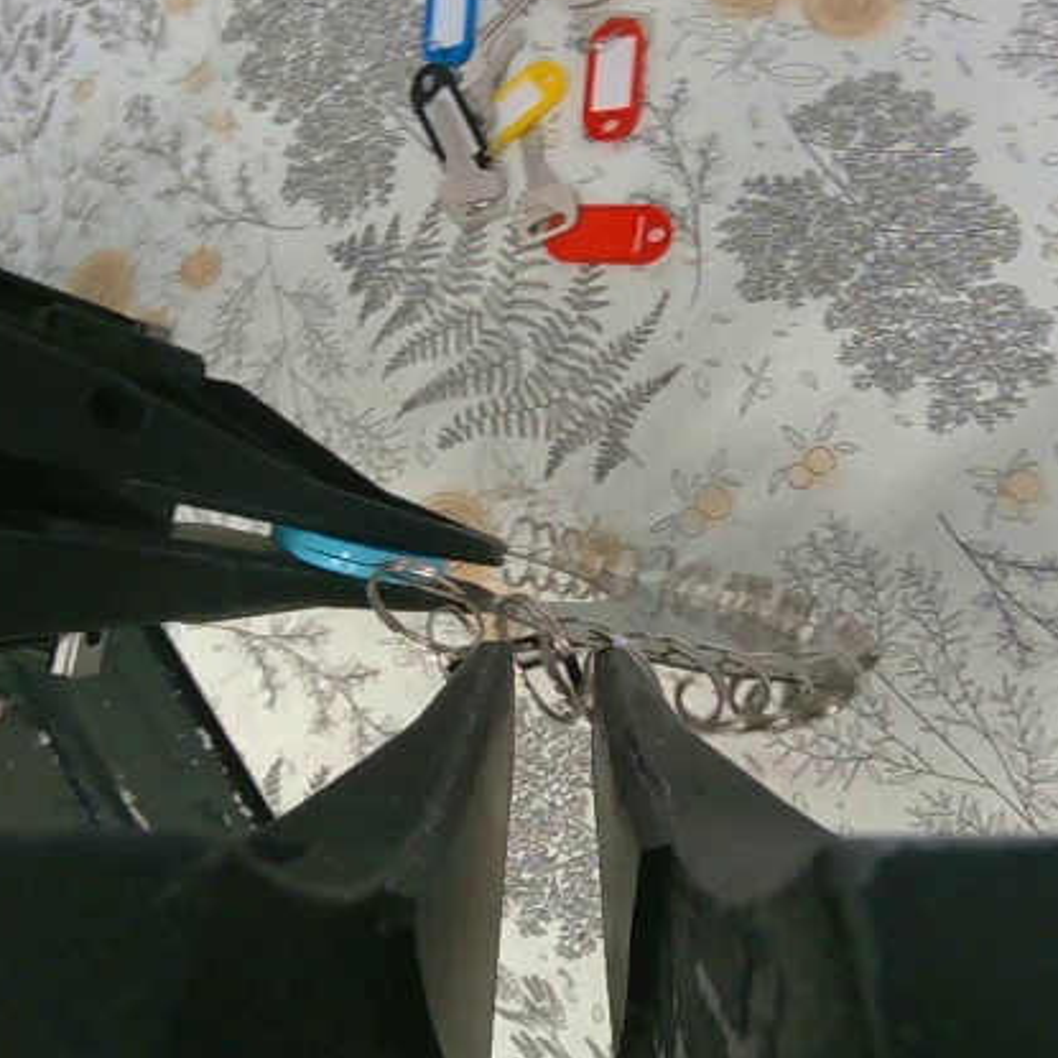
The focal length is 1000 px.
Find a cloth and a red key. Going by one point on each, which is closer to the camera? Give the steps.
Cloth: pixel (987, 358), depth ≈ 30.9 cm
Red key: pixel (630, 235), depth ≈ 35.6 cm
Depths: 30.9 < 35.6
Answer: cloth
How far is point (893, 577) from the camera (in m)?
0.308
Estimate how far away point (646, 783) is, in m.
0.091
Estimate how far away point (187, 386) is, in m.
0.207
